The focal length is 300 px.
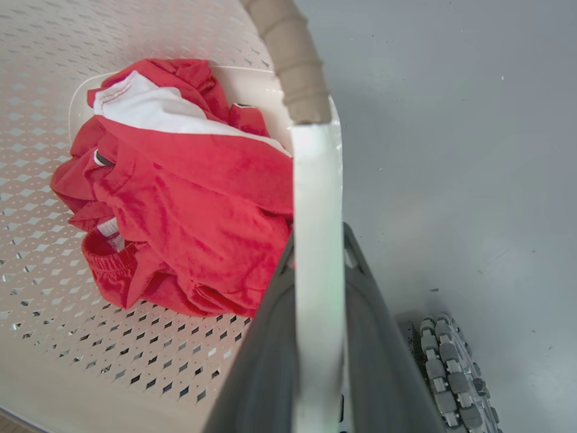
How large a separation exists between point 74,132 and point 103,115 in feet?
0.42

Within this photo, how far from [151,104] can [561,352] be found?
39.1 cm

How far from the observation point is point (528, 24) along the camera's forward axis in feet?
0.61

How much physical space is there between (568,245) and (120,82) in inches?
14.61

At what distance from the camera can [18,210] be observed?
0.28 metres

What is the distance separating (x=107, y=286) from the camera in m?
0.27

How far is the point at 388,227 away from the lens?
26.2 centimetres

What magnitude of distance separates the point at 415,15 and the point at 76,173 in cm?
31.0

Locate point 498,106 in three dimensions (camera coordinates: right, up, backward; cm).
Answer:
(15.9, 8.3, -20.7)

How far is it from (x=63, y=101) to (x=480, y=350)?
1.514 feet

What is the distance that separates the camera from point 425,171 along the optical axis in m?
0.24

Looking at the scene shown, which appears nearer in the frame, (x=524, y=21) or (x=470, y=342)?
(x=524, y=21)

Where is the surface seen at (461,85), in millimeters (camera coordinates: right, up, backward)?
(132, 101, -212)

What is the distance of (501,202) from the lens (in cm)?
22.3

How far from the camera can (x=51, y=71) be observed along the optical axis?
26.6cm

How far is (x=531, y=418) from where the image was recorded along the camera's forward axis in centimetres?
26.1

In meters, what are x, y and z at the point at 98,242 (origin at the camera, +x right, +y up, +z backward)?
(-0.165, -0.023, -0.270)

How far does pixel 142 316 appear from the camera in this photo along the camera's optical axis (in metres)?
0.29

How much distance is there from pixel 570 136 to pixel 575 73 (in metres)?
0.04
